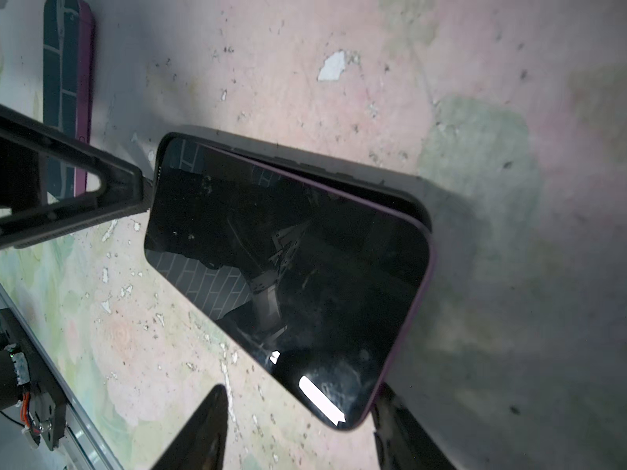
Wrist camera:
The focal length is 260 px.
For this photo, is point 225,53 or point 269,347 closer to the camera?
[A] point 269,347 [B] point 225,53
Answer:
[A] point 269,347
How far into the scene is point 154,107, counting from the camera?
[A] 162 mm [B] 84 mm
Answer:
[A] 162 mm
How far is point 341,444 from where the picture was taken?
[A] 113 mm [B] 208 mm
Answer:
[A] 113 mm
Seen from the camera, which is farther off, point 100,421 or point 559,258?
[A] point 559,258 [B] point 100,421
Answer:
[B] point 100,421
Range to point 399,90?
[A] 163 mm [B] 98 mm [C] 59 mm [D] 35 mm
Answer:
[B] 98 mm
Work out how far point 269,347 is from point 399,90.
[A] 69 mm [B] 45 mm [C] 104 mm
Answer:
[C] 104 mm
